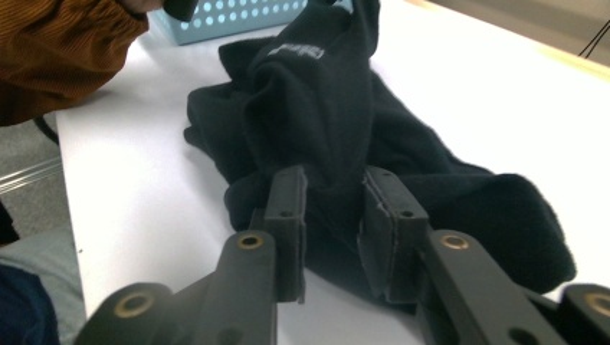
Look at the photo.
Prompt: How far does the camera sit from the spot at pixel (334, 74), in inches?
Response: 6 inches

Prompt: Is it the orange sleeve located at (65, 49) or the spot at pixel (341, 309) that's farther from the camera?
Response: the orange sleeve located at (65, 49)

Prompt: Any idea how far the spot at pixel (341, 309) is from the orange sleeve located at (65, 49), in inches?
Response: 10 inches

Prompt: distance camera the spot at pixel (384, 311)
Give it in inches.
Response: 6 inches

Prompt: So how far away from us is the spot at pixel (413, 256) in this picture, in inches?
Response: 3 inches

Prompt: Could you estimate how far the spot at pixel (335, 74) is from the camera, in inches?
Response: 6 inches

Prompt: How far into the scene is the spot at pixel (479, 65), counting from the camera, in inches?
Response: 14 inches

